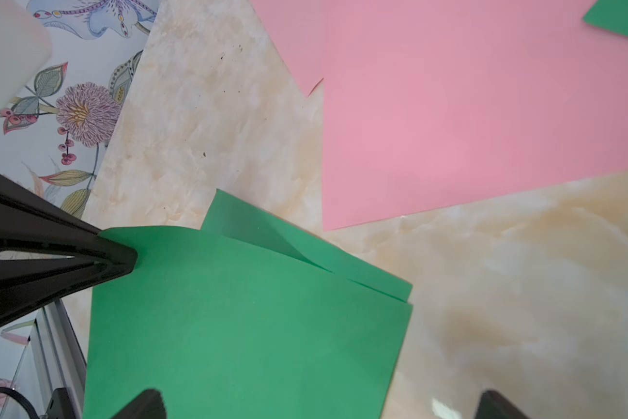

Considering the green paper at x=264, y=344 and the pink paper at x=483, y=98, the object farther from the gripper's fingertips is the pink paper.
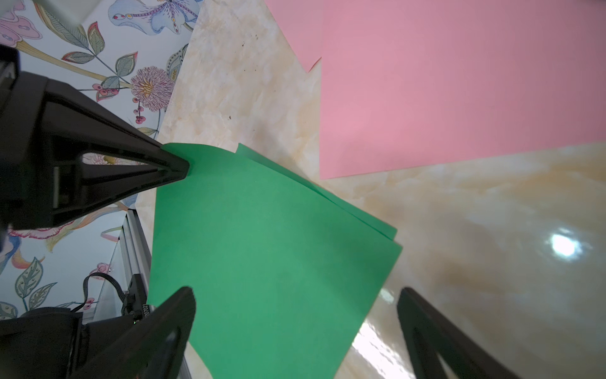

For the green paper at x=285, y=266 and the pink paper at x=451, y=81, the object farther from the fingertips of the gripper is the pink paper.
